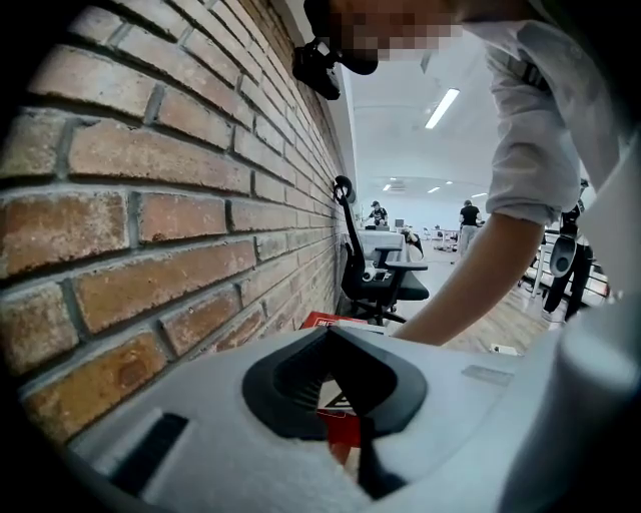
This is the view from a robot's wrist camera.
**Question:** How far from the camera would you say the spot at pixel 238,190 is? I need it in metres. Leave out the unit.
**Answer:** 0.21

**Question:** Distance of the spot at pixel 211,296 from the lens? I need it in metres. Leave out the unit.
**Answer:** 0.17

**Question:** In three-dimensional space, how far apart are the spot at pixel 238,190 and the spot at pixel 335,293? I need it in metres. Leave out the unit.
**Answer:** 1.05

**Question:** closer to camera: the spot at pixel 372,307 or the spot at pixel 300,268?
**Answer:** spot at pixel 300,268

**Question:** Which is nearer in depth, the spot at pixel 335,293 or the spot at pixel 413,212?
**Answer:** spot at pixel 335,293

